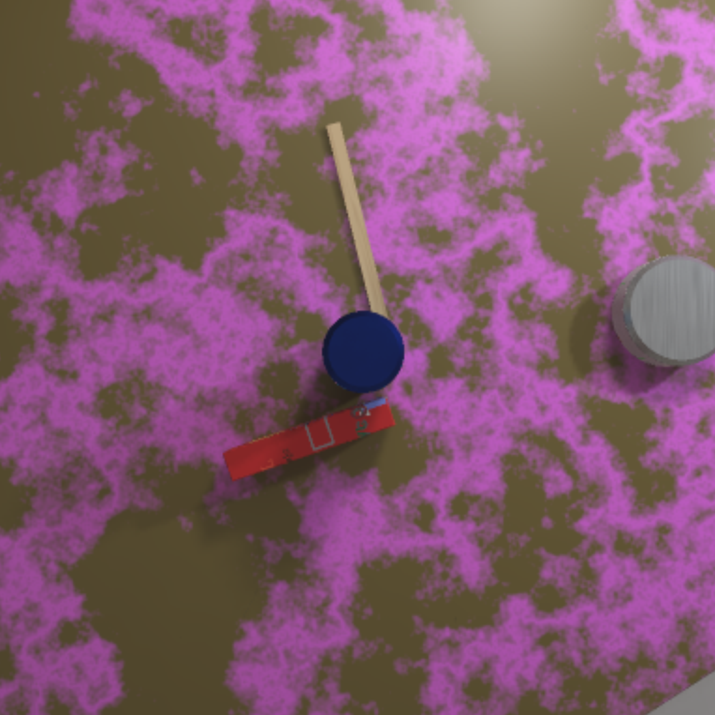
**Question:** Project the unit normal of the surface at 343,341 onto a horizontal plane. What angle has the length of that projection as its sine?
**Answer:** Approximately 1 degree.

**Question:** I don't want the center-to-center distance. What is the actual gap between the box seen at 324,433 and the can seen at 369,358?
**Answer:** Approximately 0.3 inches.

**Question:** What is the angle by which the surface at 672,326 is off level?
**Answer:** Approximately 0 degrees.

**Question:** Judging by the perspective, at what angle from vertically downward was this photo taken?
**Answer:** Approximately 3 degrees.

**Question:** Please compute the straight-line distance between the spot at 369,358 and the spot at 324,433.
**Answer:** Approximately 4.1 inches.

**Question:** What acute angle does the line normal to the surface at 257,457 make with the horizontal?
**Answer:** Approximately 90 degrees.

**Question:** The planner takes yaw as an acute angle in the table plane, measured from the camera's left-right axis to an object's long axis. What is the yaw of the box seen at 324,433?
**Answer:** Approximately 19 degrees.

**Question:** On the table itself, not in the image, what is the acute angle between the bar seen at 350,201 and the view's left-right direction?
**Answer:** Approximately 76 degrees.

